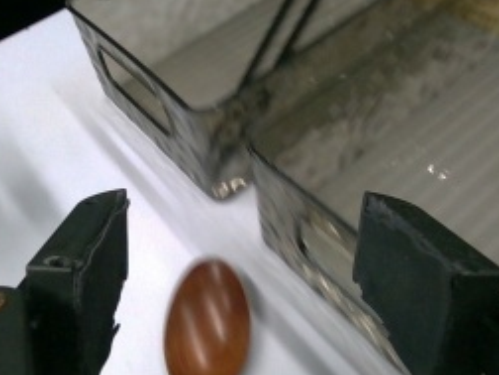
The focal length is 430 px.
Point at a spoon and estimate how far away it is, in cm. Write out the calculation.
Pixel: (206, 326)
Edges: (165, 342), (248, 342)
Span in the image = 248 − 165 = 83 px
Physical span ≈ 3.9 cm
Distance from the camera = focal length × physical span / span in the image = 430 × 3.9 / 83 = 20.2 cm
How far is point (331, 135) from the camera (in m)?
0.224
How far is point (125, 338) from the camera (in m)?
0.220
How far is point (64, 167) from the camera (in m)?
0.303
